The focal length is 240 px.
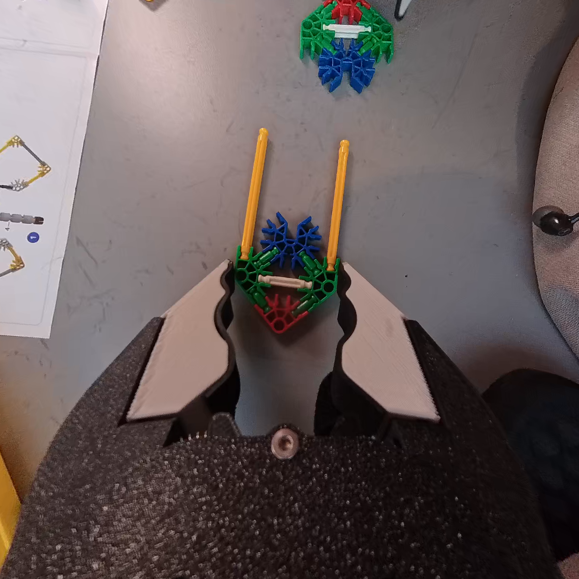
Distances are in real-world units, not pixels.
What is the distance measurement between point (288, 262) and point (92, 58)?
0.19 m

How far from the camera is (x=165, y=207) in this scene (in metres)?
0.16

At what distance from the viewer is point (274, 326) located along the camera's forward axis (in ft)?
0.49

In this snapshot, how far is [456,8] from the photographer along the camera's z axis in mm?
175

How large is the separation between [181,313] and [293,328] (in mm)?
74

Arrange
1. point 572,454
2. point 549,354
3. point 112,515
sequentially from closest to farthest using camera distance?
1. point 112,515
2. point 572,454
3. point 549,354

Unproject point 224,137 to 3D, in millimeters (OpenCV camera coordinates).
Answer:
(-43, -101, 162)

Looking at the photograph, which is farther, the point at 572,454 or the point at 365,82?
the point at 365,82

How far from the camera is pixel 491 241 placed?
0.16 m

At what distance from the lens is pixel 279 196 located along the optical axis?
0.16 meters

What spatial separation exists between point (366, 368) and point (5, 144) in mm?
250

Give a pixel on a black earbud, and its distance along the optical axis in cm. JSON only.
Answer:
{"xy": [553, 224], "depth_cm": 13.3}

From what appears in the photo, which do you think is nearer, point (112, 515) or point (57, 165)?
point (112, 515)

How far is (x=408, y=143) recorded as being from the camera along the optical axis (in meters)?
0.17

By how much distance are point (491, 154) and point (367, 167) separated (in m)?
0.09

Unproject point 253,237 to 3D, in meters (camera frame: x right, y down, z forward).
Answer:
(-0.023, -0.033, 0.154)

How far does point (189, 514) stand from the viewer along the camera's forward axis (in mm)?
42

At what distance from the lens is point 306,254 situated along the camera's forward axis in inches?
5.92
